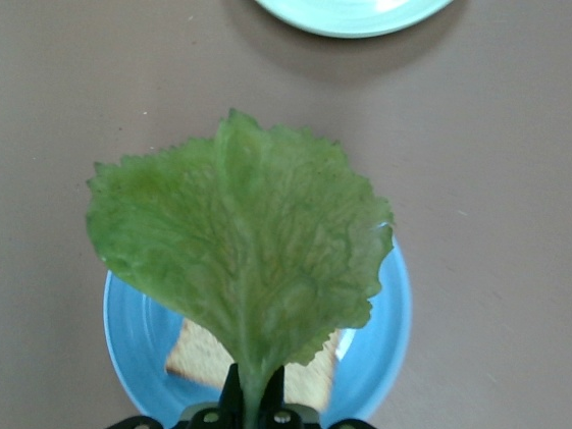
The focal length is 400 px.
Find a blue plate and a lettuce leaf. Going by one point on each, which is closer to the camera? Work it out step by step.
Blue plate: at (379, 341), depth ≈ 25.6 cm
Lettuce leaf: at (243, 265), depth ≈ 13.9 cm
Compare the depths: 13.9 < 25.6
Closer: lettuce leaf
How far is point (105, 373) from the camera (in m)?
0.279
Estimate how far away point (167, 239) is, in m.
0.140
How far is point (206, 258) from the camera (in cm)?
13.9
